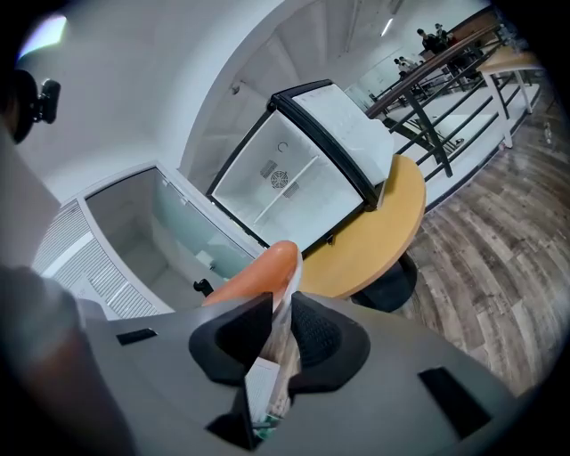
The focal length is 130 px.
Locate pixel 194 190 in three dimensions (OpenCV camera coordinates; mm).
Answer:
(-1026, -410, 1347)

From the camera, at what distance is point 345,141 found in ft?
1.15

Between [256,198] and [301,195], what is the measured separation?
0.23m

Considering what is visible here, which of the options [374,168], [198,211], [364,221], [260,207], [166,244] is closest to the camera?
[374,168]

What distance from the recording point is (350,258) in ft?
1.21

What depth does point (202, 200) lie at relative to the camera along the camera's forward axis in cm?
134.8

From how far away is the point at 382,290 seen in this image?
79.8 cm

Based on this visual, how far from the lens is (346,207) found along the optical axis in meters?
0.47

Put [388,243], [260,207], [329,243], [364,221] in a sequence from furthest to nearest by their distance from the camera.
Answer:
[260,207] > [329,243] > [364,221] > [388,243]

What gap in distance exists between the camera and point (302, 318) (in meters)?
0.09

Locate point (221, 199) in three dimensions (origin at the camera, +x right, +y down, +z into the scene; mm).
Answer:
(-248, -106, 496)

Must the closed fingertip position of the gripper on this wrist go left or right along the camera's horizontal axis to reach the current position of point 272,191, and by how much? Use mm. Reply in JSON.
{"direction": "left", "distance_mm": 55}

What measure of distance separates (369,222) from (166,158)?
211.6cm

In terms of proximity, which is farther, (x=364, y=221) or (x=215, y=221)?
(x=215, y=221)

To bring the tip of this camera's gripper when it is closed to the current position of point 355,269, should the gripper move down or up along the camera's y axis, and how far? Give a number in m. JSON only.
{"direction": "down", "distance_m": 0.064}

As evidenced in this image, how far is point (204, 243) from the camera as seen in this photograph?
1.63 meters

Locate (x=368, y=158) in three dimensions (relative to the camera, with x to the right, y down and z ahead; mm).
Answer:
(246, -197, 334)

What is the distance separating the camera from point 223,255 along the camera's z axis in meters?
1.67

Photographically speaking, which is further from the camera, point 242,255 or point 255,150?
point 242,255

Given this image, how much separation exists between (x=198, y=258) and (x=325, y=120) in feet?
7.46

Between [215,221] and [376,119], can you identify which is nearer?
[376,119]

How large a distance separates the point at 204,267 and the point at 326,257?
215.2 centimetres

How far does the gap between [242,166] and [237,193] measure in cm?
14.9

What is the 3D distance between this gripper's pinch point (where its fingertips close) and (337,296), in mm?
283

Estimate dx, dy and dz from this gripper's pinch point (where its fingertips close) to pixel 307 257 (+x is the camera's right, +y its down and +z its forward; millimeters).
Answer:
(106, 83, 453)

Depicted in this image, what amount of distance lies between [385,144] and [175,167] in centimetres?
199.5

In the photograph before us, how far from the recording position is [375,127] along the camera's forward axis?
1.429ft
